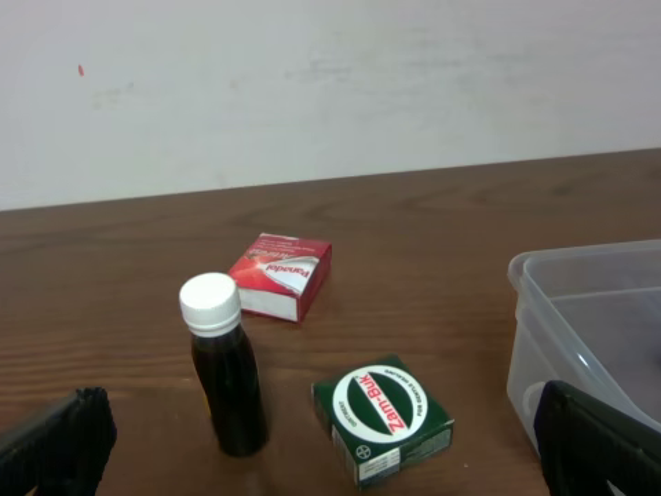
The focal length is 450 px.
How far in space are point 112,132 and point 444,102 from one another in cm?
42.3

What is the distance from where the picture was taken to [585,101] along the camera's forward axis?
1.948 feet

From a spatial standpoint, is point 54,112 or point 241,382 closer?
point 241,382

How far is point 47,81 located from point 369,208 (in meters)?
0.41

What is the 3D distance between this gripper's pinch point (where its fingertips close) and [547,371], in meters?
0.19

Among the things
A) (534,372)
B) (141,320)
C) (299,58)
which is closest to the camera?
(534,372)

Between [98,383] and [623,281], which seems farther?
[98,383]

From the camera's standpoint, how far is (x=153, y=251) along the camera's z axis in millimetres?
479

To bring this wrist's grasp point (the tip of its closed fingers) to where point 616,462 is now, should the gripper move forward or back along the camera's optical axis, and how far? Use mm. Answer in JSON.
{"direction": "back", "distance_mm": 23}

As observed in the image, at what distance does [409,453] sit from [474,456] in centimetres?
4.3

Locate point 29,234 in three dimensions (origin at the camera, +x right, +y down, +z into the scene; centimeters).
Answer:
(-36.5, -1.6, 52.5)

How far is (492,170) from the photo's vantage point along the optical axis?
0.62 meters

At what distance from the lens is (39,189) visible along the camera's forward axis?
1.900ft

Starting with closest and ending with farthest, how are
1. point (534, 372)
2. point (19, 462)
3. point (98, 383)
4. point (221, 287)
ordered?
point (19, 462) < point (221, 287) < point (534, 372) < point (98, 383)

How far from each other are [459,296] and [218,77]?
0.38 meters

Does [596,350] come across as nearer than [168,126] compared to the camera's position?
Yes

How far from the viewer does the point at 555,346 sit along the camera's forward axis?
8.36 inches

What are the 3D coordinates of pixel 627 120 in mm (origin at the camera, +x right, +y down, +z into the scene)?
(401, -172, 614)

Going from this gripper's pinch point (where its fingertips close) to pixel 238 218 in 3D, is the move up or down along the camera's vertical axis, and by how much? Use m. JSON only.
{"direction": "up", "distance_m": 0.070}

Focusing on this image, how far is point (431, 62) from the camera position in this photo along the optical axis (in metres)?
0.55

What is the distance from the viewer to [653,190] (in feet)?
1.78

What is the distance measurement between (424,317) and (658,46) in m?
0.49

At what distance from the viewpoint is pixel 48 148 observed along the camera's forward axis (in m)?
0.55

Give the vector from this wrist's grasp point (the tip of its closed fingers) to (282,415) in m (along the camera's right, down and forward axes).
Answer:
(-0.027, 0.075, 0.196)

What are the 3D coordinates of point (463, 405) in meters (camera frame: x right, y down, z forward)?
(0.086, 0.102, 0.292)

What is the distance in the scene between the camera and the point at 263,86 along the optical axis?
54.2cm

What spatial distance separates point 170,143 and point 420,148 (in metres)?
0.33
